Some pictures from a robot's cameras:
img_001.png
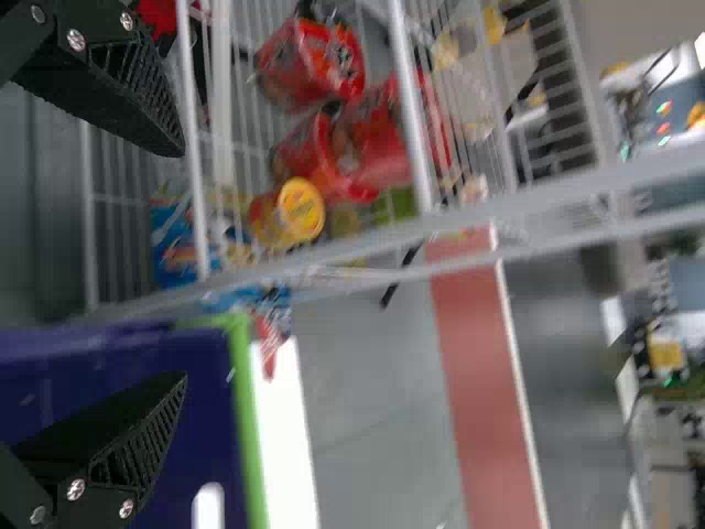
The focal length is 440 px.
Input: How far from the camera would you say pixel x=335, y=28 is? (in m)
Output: 0.584 metres
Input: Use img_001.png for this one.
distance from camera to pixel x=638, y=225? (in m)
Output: 0.470 metres
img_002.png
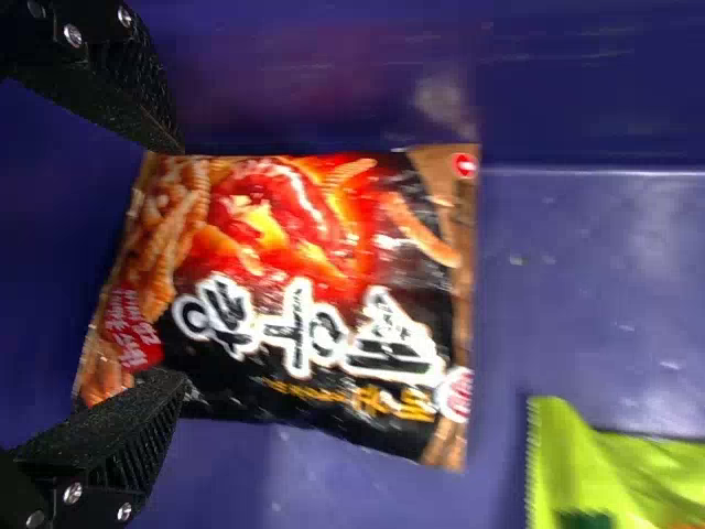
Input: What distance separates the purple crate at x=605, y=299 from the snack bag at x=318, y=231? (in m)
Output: 0.154 metres
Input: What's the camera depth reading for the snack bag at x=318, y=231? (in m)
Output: 0.217 metres
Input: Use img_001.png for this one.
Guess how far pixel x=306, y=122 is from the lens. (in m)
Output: 0.560 metres
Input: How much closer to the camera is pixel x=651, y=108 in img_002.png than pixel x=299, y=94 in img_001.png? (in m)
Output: 0.387 metres
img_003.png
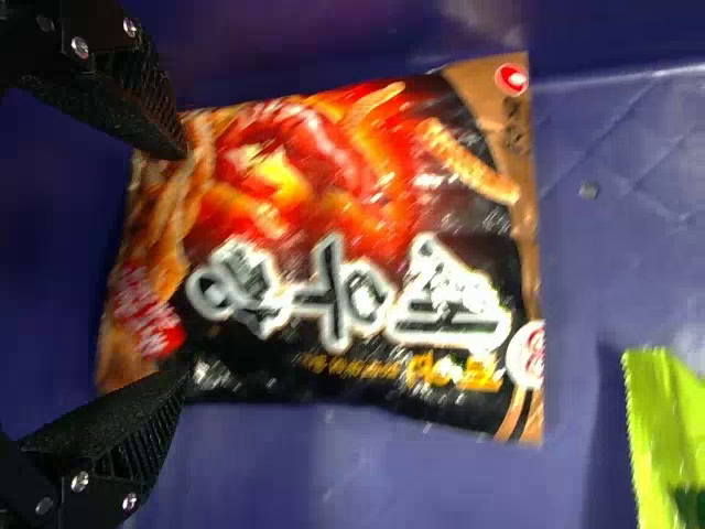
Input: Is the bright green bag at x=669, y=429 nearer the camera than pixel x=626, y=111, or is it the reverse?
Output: the bright green bag at x=669, y=429
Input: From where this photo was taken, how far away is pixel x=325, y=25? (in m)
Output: 0.181 metres
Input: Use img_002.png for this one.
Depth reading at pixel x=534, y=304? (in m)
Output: 0.233 metres
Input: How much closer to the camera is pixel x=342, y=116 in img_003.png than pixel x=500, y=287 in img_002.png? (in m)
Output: 0.053 metres
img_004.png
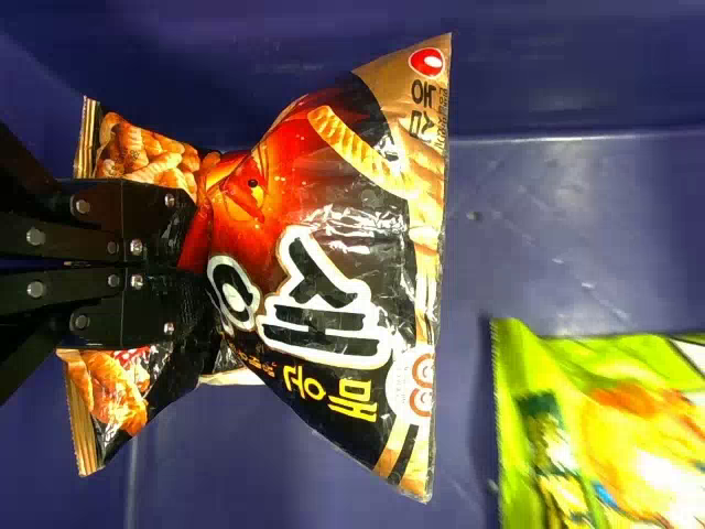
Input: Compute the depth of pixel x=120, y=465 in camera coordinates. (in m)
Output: 0.247 metres
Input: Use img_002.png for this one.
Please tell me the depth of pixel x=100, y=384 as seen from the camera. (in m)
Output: 0.233 metres
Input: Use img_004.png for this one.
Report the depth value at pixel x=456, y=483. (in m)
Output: 0.238 metres
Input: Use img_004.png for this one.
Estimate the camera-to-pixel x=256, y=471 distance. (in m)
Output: 0.246 metres
